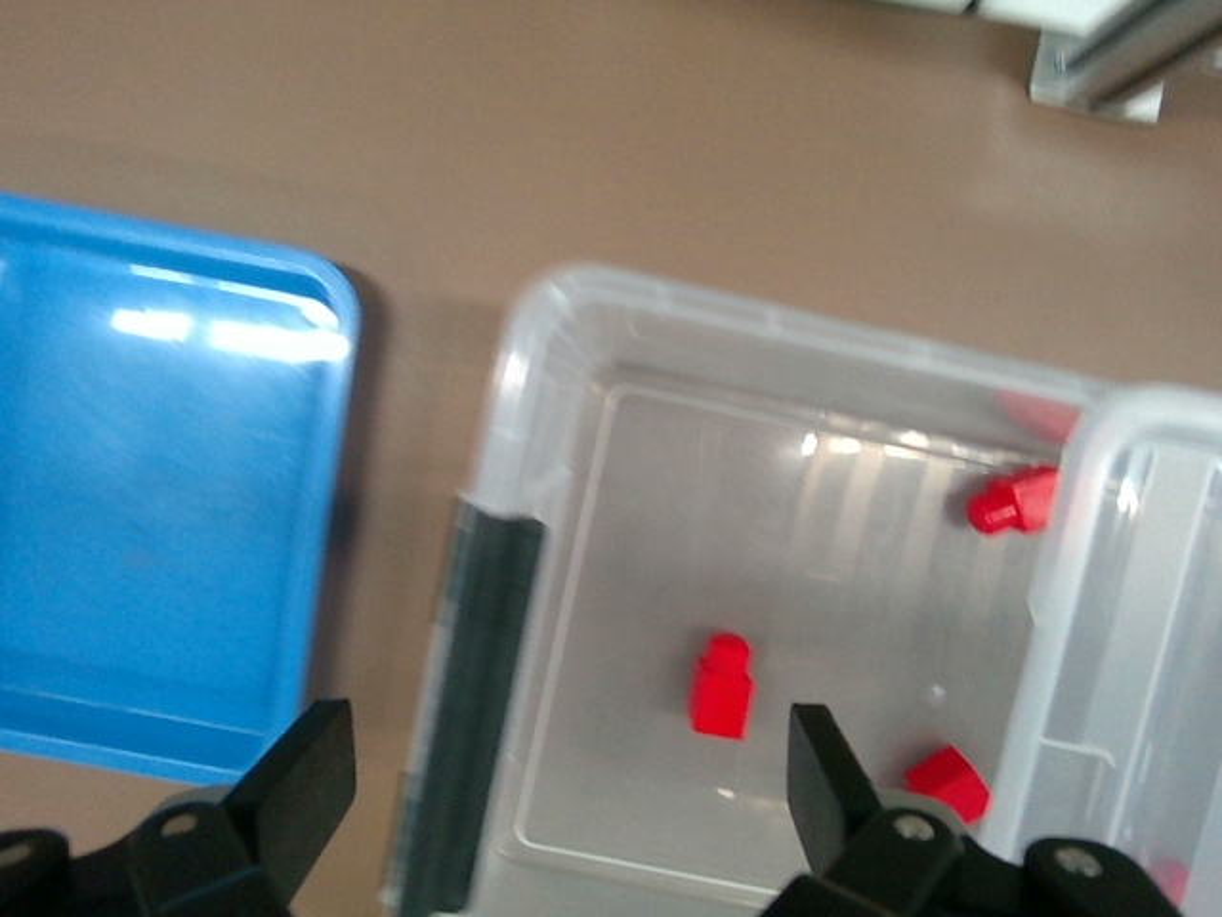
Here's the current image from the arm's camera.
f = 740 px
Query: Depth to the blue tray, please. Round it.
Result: Roughly 18 in from the viewpoint.
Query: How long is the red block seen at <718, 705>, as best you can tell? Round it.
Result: Best guess, 2 in.
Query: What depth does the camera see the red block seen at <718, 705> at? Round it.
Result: Roughly 17 in from the viewpoint.
